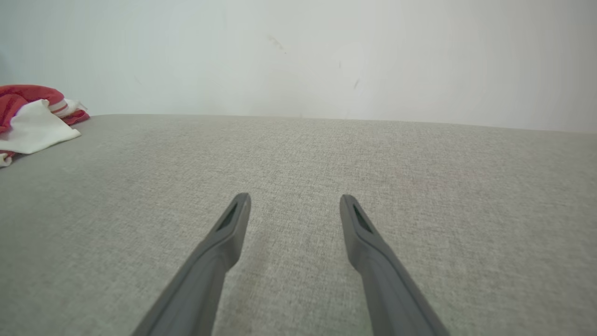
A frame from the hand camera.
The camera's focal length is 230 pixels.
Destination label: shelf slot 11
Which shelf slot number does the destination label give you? The label gives shelf slot 11.
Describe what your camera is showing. Two dark gripper fingers reach over a mostly bare grey surface, with a red and white cloth at the left edge and a pale wall behind.
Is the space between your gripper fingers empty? Yes, it's empty.
depth from camera for point <551, 140> Close to 0.195 m.
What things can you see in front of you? Red and white cloth, grey surface, pale wall, gripper fingers.
